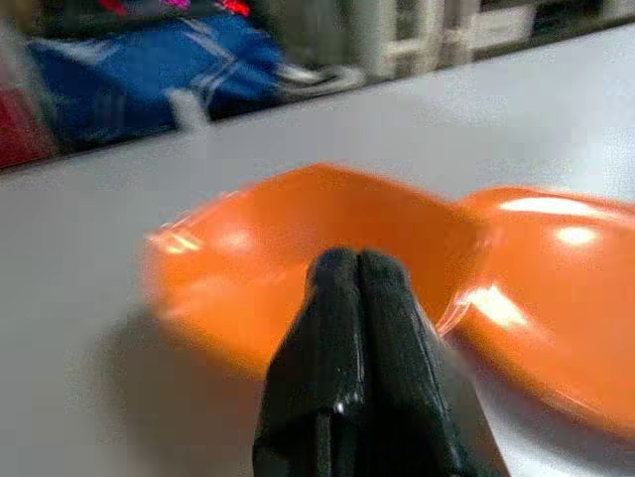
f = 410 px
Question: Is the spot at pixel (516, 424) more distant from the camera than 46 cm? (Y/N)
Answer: N

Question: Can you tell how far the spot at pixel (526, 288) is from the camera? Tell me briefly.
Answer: About 26.3 cm from the camera.

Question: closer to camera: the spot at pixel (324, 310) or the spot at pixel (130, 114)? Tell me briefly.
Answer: The spot at pixel (324, 310) is closer to the camera.

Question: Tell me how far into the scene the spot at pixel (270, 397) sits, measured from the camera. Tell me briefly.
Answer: 6.4 cm, roughly.

